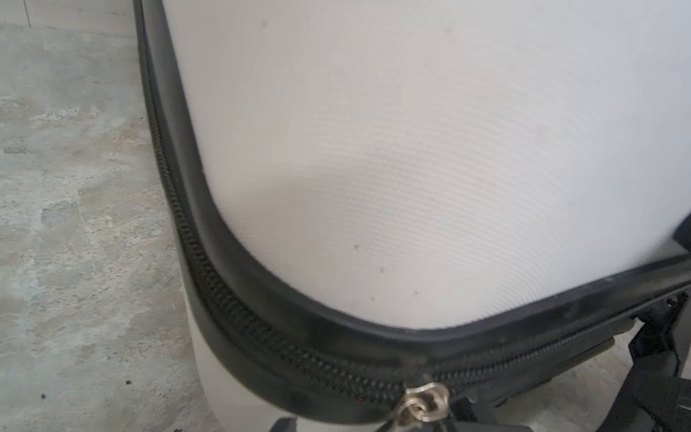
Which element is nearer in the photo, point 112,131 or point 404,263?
point 404,263

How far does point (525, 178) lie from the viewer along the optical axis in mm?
66

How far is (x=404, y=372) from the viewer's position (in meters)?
0.087

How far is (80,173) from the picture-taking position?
264mm

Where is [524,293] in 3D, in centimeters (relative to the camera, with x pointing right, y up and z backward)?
(4.0, -1.6, -8.5)

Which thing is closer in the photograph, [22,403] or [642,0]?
[642,0]

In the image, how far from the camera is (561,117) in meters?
0.062

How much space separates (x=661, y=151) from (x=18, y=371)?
0.235m

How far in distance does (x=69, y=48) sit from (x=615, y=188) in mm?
449

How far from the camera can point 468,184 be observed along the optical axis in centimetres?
6.6

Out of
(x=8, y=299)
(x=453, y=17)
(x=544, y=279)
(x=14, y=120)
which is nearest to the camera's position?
(x=453, y=17)

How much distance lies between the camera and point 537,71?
0.194ft

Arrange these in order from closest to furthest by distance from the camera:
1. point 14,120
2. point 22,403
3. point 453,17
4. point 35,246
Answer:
point 453,17 → point 22,403 → point 35,246 → point 14,120

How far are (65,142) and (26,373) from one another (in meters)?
0.166

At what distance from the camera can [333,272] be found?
80mm

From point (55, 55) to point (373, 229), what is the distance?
0.411 m

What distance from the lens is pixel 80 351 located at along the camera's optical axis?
0.185 meters

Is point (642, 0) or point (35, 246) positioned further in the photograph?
point (35, 246)

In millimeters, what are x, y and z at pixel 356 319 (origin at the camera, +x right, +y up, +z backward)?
(3, -20, -82)

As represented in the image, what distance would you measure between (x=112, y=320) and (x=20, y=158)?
0.463 feet

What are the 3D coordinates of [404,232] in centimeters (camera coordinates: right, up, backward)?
(1.1, -0.3, -7.1)

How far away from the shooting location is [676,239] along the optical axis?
0.092 metres

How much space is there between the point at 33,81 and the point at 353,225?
0.368m
